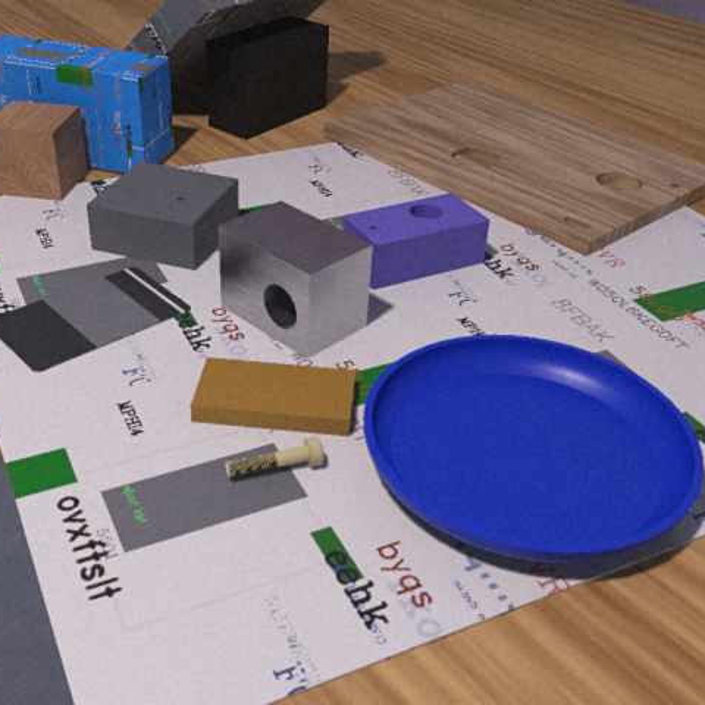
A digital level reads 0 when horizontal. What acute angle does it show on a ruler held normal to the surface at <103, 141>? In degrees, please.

0 degrees.

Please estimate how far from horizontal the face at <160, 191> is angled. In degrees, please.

0 degrees.

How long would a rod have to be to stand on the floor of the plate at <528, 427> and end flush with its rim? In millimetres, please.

13 mm.

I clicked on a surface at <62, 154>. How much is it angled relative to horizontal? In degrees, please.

89 degrees.

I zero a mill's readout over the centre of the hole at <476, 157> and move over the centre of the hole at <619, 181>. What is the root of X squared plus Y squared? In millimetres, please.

90 mm.

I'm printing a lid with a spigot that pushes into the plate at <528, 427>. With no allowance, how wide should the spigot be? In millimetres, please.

124 mm.

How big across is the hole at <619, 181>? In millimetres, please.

28 mm.

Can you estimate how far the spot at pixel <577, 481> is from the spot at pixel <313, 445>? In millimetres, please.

103 mm.

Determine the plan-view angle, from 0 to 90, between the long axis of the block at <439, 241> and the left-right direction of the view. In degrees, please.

29 degrees.

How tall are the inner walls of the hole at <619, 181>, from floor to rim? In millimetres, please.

8 mm.

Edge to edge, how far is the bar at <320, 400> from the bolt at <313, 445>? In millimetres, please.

12 mm.

